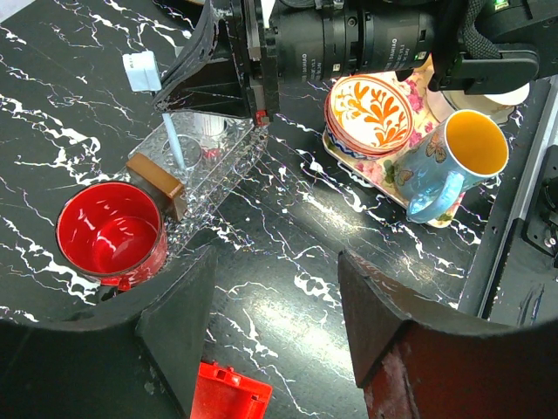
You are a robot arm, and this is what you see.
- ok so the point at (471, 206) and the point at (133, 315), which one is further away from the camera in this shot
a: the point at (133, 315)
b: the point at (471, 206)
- b: the point at (471, 206)
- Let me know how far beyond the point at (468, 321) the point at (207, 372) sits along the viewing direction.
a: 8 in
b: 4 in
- a: 8 in
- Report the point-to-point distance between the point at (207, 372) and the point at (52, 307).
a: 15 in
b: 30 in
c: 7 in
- c: 7 in
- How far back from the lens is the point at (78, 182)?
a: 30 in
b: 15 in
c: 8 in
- b: 15 in
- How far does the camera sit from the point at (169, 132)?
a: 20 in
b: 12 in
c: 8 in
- b: 12 in
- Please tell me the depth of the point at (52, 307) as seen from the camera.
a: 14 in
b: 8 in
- a: 14 in
